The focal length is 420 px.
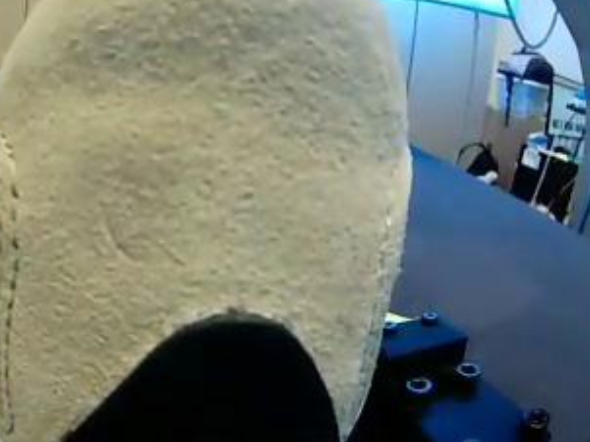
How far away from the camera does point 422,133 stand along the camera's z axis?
8.523ft

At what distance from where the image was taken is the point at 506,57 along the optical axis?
261.0 cm

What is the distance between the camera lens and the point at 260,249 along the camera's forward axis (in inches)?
2.07

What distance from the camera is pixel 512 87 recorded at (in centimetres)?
257.7

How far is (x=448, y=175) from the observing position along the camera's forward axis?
436 mm

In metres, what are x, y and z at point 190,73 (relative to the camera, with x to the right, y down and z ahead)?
(-0.012, -0.018, 0.046)

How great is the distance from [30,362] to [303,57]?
5.4 cm

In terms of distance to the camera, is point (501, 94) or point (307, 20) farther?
point (501, 94)

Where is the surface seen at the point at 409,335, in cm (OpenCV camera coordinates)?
(2.6, 2.5, 8.7)

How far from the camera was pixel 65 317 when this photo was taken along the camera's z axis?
1.80 inches

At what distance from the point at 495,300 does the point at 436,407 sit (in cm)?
17.1

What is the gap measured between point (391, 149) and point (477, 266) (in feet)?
0.71

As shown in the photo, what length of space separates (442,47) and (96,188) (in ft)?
9.01

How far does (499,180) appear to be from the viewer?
265.4 centimetres

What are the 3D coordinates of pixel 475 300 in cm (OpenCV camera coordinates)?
(10.1, 4.6, 20.9)

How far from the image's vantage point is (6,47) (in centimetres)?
183.2

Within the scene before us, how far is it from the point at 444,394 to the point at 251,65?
66mm

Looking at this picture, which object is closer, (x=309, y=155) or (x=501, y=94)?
(x=309, y=155)

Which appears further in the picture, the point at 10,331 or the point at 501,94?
the point at 501,94

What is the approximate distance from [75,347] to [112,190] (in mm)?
21

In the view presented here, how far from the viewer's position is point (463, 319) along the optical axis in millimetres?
191
